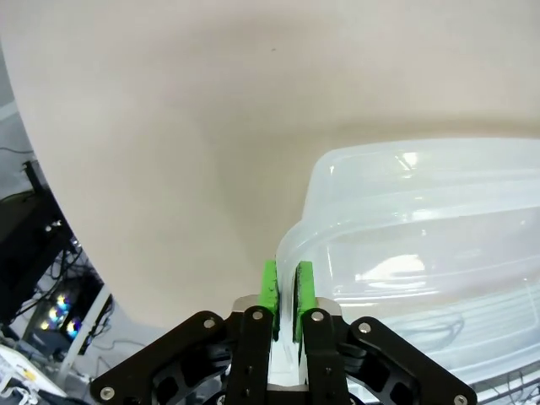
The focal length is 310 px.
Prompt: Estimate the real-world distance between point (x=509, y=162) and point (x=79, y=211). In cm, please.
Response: roughly 38.5 centimetres

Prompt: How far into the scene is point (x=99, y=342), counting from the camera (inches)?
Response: roughly 83.1 inches

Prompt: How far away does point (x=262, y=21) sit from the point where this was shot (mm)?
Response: roughly 165 millimetres

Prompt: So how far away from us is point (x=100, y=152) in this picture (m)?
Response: roughly 0.223 metres

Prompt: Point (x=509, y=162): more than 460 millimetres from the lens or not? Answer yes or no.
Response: no

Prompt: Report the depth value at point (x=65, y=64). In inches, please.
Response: roughly 7.2 inches

